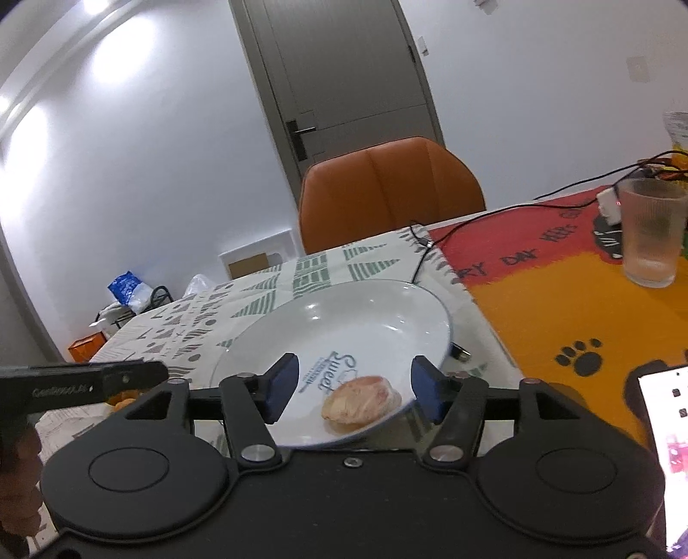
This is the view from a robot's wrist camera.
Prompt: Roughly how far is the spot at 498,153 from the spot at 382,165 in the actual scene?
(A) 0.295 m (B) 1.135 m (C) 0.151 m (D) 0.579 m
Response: D

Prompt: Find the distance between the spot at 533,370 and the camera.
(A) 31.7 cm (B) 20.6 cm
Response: B

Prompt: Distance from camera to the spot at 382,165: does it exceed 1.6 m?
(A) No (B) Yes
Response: A

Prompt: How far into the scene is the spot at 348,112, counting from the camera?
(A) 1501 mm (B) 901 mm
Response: A

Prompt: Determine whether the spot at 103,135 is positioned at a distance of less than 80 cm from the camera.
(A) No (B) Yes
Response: A

